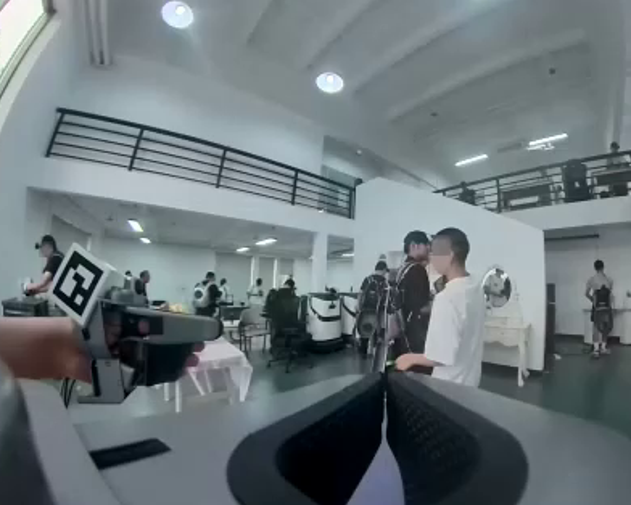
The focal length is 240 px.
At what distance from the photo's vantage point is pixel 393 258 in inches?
167.88

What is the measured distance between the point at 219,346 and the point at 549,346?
4.74 m

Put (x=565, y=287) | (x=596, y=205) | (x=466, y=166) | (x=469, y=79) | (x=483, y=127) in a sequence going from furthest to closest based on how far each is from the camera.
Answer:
(x=466, y=166), (x=483, y=127), (x=469, y=79), (x=565, y=287), (x=596, y=205)

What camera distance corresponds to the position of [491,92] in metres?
4.04

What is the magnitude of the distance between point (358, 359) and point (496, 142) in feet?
23.60

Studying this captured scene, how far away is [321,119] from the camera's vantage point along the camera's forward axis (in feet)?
17.83

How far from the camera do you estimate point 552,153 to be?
176.95 inches

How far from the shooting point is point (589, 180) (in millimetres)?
2544

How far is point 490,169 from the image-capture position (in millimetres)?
6199

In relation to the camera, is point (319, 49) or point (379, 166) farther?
point (379, 166)

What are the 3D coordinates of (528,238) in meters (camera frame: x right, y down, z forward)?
(2.868, -0.182, 2.449)

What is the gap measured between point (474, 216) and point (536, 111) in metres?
4.35

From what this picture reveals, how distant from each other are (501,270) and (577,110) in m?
5.33

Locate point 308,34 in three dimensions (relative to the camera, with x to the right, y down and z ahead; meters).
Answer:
(-0.424, -4.311, 3.942)

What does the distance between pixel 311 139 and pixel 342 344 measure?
4.53 m

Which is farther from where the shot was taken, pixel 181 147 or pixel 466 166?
pixel 466 166

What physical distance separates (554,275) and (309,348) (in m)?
5.26

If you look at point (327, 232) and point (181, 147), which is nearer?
point (181, 147)

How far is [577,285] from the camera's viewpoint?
3023 millimetres

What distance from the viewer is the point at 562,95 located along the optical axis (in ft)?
9.99

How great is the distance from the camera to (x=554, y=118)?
372.4cm

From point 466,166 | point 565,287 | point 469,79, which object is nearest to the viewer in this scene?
point 565,287

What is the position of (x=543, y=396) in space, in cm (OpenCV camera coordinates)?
(245.0, 173.4, 170.7)
